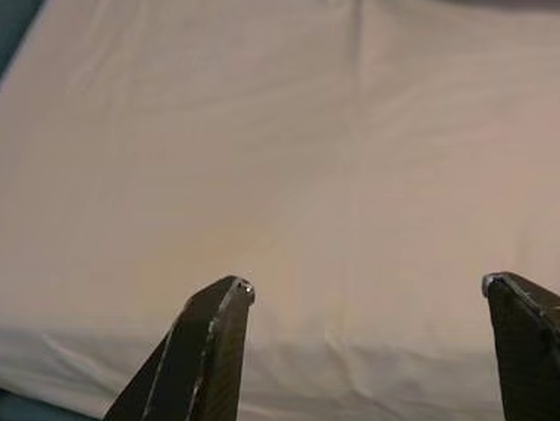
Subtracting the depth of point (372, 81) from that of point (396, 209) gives -7.9 cm.
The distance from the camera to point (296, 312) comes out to 39.4 cm.
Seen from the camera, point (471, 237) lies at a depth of 38.3 cm.
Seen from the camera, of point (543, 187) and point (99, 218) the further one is point (99, 218).
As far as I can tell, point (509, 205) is 38.7 cm from the camera.
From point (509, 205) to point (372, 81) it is 16.5 cm.
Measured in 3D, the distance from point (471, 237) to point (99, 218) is 29.4 cm.
